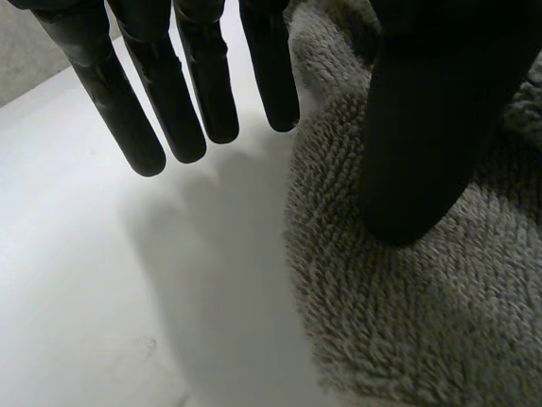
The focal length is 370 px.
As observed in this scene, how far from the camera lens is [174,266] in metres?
0.15

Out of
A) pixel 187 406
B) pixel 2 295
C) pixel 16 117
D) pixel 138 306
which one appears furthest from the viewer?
pixel 16 117

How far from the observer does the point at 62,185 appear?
0.817 feet

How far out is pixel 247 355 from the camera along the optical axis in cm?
11.3

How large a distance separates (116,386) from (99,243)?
8.1 centimetres

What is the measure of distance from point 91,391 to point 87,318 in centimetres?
3.3

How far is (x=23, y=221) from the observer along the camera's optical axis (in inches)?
9.12

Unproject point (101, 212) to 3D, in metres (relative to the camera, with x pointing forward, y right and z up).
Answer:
(0.201, -0.093, -0.005)

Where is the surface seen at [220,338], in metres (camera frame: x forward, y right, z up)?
(0.119, -0.016, -0.043)

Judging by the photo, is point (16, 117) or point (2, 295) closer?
point (2, 295)

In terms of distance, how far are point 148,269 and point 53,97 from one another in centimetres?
40.4

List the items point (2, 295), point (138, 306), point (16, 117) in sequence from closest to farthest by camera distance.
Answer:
point (138, 306) → point (2, 295) → point (16, 117)

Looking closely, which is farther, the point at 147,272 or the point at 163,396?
the point at 147,272

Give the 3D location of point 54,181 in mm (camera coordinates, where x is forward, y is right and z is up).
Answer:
(259, -154, 16)

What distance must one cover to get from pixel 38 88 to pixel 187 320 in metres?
0.55

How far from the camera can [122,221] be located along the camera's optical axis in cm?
18.6

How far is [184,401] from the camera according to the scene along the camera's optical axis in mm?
107

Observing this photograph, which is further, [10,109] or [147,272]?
[10,109]

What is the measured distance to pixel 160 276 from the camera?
14.8cm

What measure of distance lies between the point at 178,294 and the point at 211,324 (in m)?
0.02

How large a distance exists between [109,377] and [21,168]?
0.26m

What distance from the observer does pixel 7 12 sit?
494mm

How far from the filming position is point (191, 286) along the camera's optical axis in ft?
0.46
